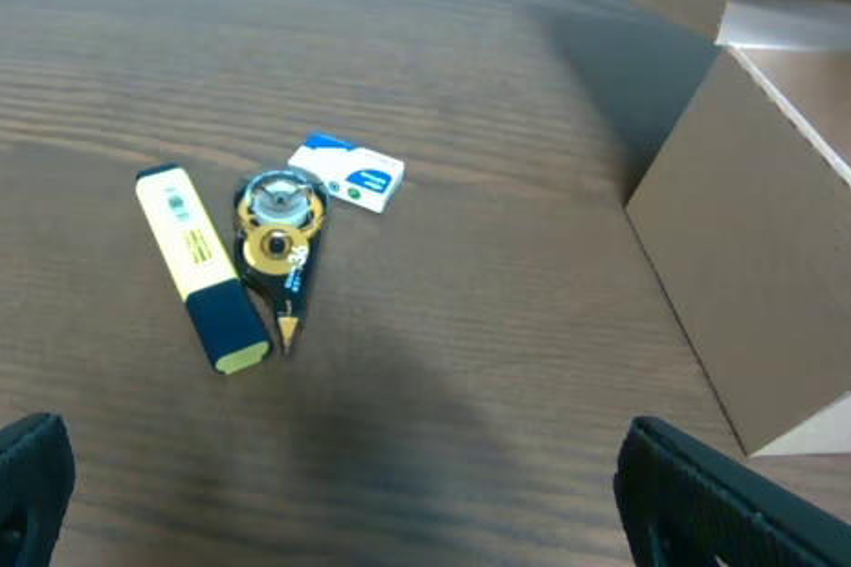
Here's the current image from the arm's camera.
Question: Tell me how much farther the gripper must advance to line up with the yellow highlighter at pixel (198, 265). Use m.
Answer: 0.152

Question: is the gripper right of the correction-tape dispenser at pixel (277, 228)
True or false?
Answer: True.

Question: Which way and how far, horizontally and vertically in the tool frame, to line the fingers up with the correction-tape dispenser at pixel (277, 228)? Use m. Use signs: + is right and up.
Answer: -0.028, -0.044

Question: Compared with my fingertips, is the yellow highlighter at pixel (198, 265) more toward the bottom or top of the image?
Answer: Top.

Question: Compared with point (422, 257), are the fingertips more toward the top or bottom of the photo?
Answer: Bottom.

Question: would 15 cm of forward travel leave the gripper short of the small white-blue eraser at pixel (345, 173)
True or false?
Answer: True.

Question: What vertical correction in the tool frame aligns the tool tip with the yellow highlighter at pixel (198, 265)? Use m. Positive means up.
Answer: -0.050

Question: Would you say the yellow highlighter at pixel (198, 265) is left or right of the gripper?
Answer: left

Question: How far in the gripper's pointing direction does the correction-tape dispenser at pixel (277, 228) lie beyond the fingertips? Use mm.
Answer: 176

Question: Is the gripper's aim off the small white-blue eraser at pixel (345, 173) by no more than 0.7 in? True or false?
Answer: False.

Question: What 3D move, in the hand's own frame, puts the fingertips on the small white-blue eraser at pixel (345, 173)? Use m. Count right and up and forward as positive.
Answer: 0.003, -0.031, 0.214

